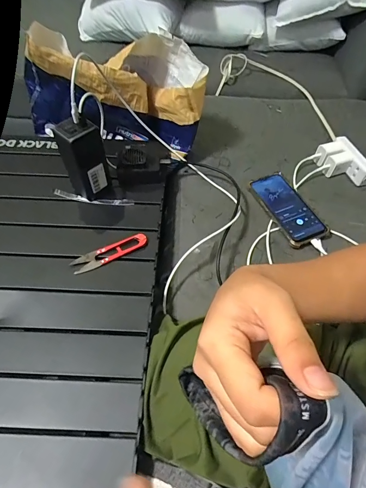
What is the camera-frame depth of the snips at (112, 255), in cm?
49.1
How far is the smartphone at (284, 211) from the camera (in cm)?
59.2
